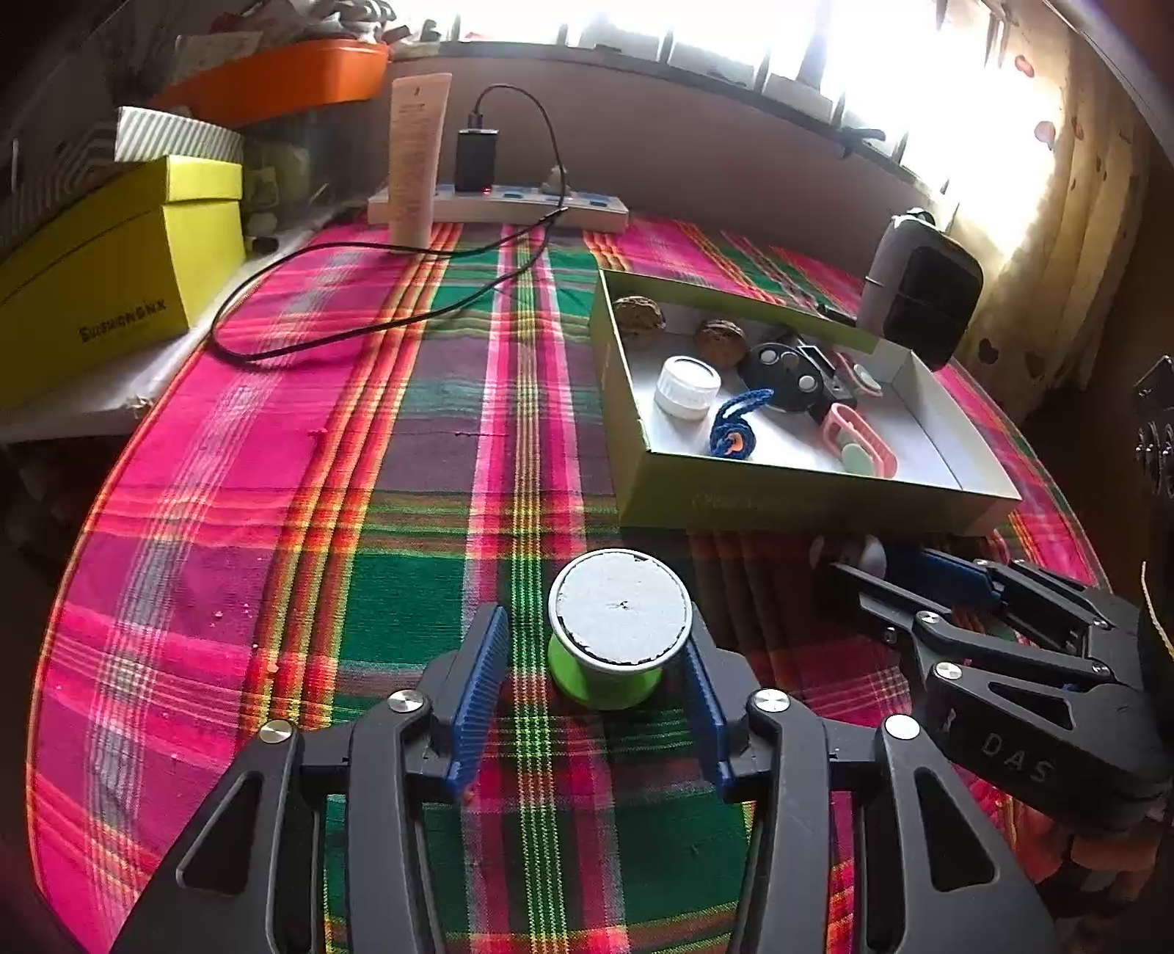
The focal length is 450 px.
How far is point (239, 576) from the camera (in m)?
0.12
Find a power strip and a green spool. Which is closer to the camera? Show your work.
Power strip: at (513, 206), depth ≈ 35.4 cm
Green spool: at (621, 623), depth ≈ 10.0 cm
Compare the depths: 10.0 < 35.4
Closer: green spool
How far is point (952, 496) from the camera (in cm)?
15.5
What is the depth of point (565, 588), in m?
0.10
